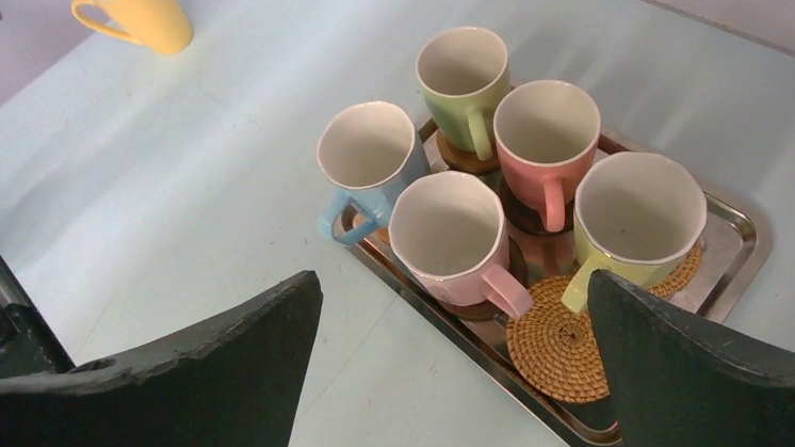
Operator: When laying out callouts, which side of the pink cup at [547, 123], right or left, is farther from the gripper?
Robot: Right.
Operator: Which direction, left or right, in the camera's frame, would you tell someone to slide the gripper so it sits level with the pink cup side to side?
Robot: Right.
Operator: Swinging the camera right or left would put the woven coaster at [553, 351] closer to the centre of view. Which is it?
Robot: Right.
